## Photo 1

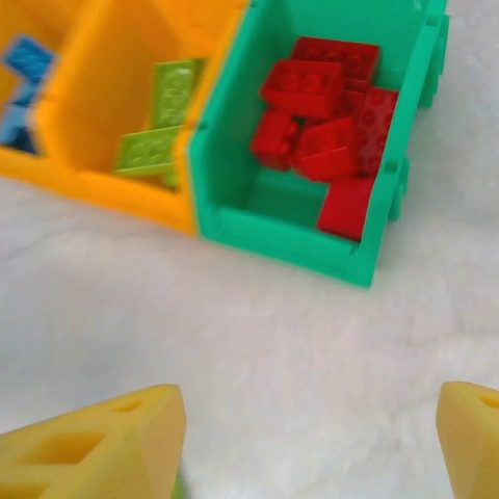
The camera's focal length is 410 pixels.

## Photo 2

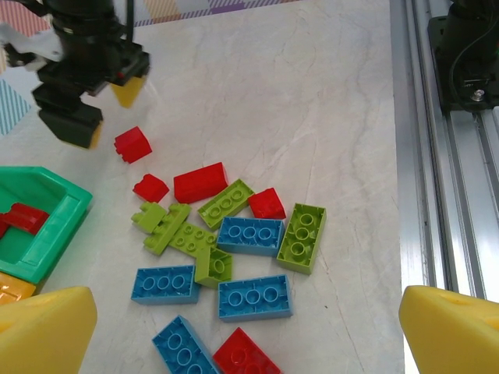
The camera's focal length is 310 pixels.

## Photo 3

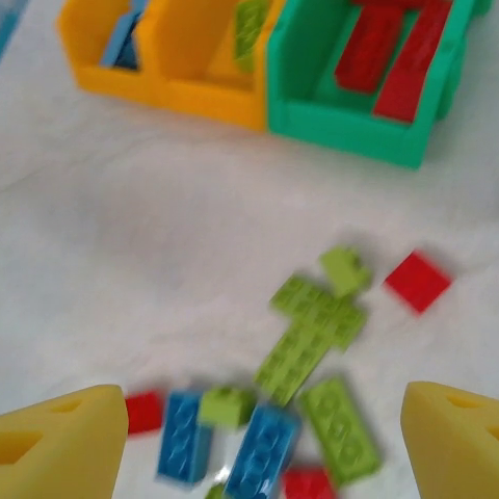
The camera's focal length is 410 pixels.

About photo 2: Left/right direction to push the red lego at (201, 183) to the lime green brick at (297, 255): right.
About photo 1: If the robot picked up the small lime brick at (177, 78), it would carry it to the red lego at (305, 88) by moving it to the right in the frame.
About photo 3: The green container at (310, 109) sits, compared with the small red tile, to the left in the photo.
